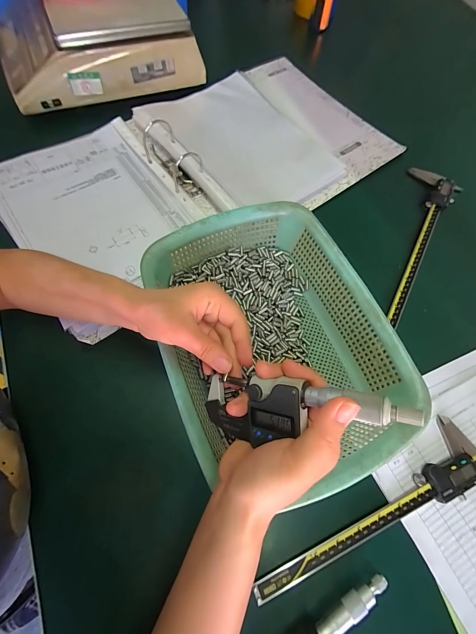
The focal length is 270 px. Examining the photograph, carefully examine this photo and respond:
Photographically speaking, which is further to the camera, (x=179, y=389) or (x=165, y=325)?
(x=179, y=389)

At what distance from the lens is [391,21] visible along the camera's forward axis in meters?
0.862

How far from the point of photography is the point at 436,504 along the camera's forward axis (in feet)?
0.959

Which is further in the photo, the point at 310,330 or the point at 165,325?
the point at 310,330

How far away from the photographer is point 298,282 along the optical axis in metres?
0.380

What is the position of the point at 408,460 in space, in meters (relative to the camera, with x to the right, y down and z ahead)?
(0.192, 0.162, 0.310)

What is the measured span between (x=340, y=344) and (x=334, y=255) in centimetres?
11.1

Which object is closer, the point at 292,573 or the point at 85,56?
the point at 292,573

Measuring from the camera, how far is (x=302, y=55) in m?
0.667

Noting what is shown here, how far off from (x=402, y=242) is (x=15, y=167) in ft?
1.947

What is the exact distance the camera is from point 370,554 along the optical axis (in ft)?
0.970

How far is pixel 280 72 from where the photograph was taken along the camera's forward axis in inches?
21.83

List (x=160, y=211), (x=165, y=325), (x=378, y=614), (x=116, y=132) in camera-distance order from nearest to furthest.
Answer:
1. (x=165, y=325)
2. (x=378, y=614)
3. (x=160, y=211)
4. (x=116, y=132)

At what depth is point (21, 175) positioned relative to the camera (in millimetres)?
389

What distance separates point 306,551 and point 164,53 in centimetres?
69.9

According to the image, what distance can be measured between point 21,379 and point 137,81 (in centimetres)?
48.8

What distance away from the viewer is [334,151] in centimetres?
49.3

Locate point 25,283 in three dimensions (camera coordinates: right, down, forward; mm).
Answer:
(-211, -34, 274)

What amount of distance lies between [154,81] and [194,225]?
33.4 centimetres

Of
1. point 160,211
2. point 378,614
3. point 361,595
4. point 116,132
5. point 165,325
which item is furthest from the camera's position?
point 116,132

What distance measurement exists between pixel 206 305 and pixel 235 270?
0.132 metres

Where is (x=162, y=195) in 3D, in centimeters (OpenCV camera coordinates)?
(-11.1, -17.9, 40.4)

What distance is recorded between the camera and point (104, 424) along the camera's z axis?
35.2 cm
